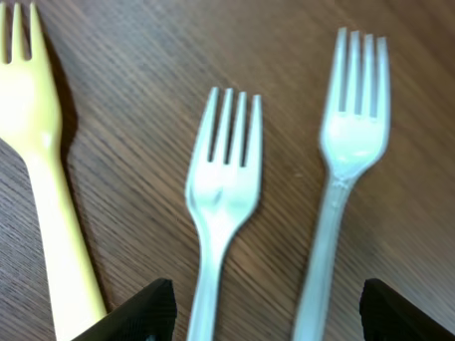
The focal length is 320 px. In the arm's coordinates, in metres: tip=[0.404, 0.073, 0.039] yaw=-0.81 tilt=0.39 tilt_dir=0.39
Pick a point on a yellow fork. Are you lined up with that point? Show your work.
Yellow fork: pixel (37, 170)
Where the gripper would land: (252, 244)
Gap right in the image ≈ -0.084 m
Gap up in the image ≈ 0.034 m
Image right, in the arm's axes = (cos(yaw), sin(yaw)) = (cos(-0.81), sin(-0.81)) = (0.689, -0.724)
Image up, in the arm's axes = (-sin(yaw), cos(yaw)) = (0.724, 0.689)
Move = gap right · image right + gap up · image up = -0.084 · (0.689, -0.724) + 0.034 · (0.724, 0.689) = (-0.033, 0.084) m
Goal = tip + move = (0.404, 0.073) + (-0.033, 0.084) = (0.371, 0.157) m
Distance to move = √((-0.033)² + 0.084²) = 0.090 m
Lined up (within 0.02 m)? 0.090 ≥ 0.02, so no
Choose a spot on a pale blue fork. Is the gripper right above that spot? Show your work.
Pale blue fork: pixel (219, 200)
Where the gripper would land: (252, 244)
Gap right in the image ≈ -0.014 m
Gap up in the image ≈ 0.023 m
Image right, in the arm's axes = (cos(yaw), sin(yaw)) = (cos(-0.81), sin(-0.81)) = (0.689, -0.724)
Image up, in the arm's axes = (-sin(yaw), cos(yaw)) = (0.724, 0.689)
Move = gap right · image right + gap up · image up = -0.014 · (0.689, -0.724) + 0.023 · (0.724, 0.689) = (0.007, 0.026) m
Goal = tip + move = (0.404, 0.073) + (0.007, 0.026) = (0.411, 0.099) m
Distance to move = √(0.007² + 0.026²) = 0.027 m
Lined up (within 0.02 m)? 0.027 ≥ 0.02, so no
